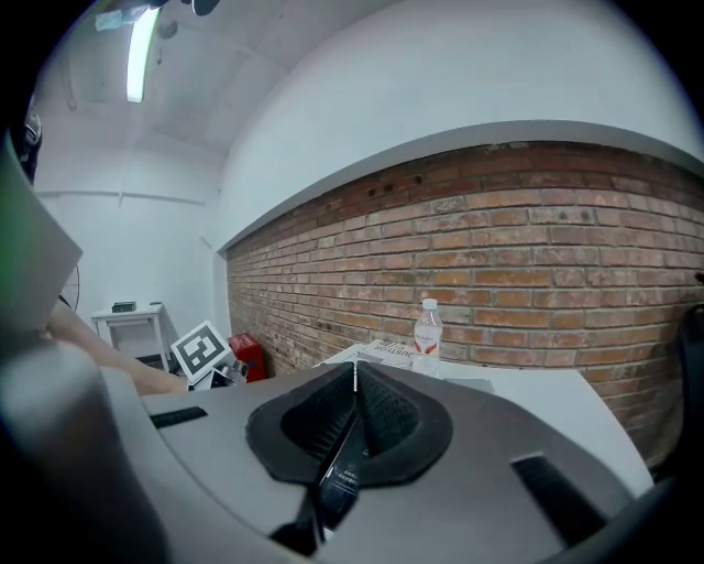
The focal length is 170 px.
Question: Which is farther out, the point at 475,294 or the point at 284,268?
Answer: The point at 284,268.

Question: Which is farther out, the point at 299,218 or the point at 459,196?
Answer: The point at 299,218.

Question: Which is farther out, the point at 311,283 or the point at 446,184?
Answer: The point at 311,283.

Question: Depth estimate for the point at 466,219, please. [centimetres]
Answer: About 43.4 centimeters.

Question: Find the real distance, not the image one, between the point at 459,196 and the point at 475,294. [centimetres]
Answer: About 30.9 centimeters.

Question: how far away is the point at 284,268 from the point at 299,218
[centimetres]
Answer: About 33.3 centimeters.

Question: Compute the norm of the vector from the point at 311,283 to the point at 466,219. [centimetres]
Answer: About 74.0 centimeters.

